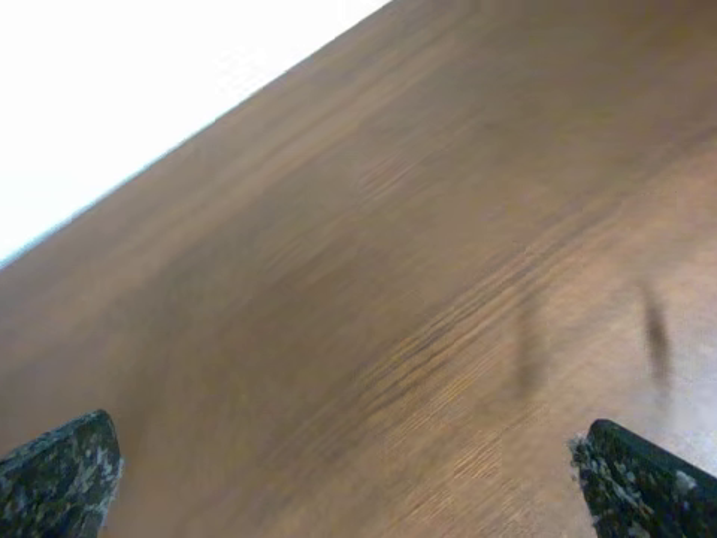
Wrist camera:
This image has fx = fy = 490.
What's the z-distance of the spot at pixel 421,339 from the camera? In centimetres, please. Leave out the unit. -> 41.2
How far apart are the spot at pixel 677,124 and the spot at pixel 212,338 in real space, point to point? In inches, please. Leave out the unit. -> 19.2
